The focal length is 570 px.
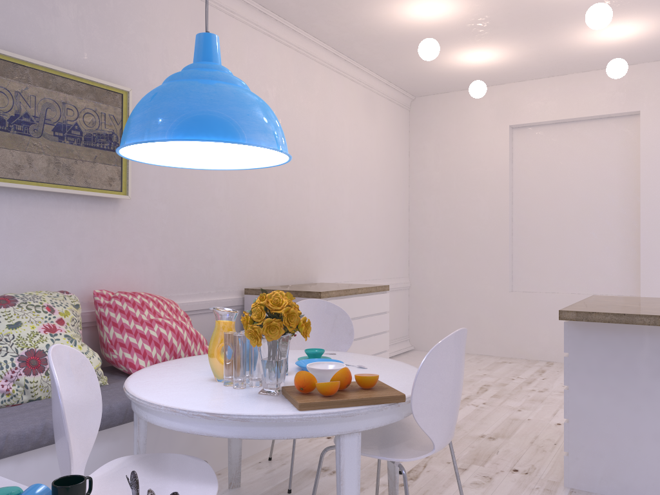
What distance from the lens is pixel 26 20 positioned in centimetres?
279

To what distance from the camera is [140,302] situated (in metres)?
3.03

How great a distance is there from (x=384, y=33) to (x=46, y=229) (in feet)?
10.3

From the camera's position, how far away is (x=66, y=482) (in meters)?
1.01

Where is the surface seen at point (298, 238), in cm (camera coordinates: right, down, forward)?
(-27, -8, 476)

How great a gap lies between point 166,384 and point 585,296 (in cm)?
482

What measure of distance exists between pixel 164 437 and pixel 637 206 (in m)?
4.97

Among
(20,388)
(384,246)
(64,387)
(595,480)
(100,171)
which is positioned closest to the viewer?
(64,387)

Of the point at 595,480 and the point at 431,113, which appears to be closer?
the point at 595,480

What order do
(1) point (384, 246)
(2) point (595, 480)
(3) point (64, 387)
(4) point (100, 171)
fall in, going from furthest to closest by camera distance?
(1) point (384, 246)
(4) point (100, 171)
(2) point (595, 480)
(3) point (64, 387)

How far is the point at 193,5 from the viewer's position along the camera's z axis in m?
3.75

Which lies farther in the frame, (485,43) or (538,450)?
(485,43)

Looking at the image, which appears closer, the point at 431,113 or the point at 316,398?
the point at 316,398

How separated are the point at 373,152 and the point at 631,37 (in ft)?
8.20

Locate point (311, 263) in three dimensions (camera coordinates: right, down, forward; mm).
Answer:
(-159, 136, 4941)

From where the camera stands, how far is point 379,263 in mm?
6057

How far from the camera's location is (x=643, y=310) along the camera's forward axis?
260 cm

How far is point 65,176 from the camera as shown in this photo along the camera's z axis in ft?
9.52

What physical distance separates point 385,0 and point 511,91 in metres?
2.49

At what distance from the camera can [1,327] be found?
7.76ft

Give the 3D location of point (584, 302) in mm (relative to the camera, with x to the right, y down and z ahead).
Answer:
(1344, 291, 3013)

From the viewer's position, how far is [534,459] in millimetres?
3057

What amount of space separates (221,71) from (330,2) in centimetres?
267
